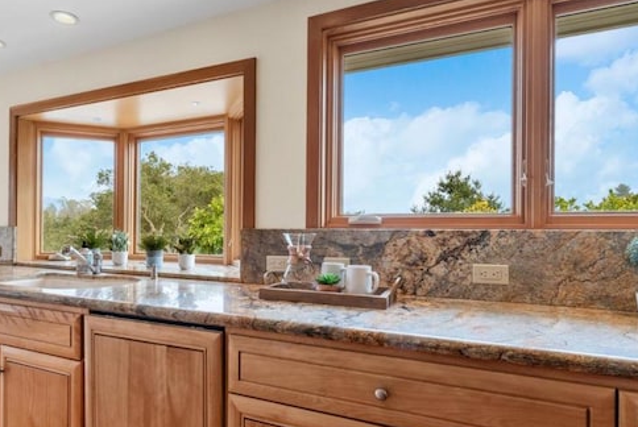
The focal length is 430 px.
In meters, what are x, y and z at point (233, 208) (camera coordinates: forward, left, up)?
(2.42, 0.49, 0.02)

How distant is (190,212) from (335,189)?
108 centimetres

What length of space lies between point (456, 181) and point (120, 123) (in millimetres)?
2108

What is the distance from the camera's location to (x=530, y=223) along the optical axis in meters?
1.61

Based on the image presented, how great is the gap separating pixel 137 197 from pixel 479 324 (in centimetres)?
233

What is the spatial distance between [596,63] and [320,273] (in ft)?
4.00

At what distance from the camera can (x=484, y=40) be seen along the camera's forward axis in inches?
69.8

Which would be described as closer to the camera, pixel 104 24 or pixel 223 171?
pixel 104 24

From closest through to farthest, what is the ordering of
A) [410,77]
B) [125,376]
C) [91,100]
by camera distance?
1. [125,376]
2. [410,77]
3. [91,100]

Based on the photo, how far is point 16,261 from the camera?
262 cm

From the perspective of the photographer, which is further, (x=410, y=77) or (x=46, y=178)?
(x=46, y=178)

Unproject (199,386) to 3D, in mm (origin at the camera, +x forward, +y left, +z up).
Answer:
(1249, 361, -523)

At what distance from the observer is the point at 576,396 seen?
907 millimetres

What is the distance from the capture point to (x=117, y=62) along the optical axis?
2340mm

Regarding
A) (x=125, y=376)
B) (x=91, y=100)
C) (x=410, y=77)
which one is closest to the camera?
(x=125, y=376)

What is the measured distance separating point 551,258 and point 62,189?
2846mm

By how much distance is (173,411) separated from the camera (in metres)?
1.28

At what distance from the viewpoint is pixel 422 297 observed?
5.35 ft

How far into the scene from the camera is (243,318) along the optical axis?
120 cm

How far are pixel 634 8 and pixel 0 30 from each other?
275 centimetres

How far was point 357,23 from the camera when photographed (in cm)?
184

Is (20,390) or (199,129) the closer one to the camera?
(20,390)

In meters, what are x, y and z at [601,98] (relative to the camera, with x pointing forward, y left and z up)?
(1.60, -0.96, 0.39)
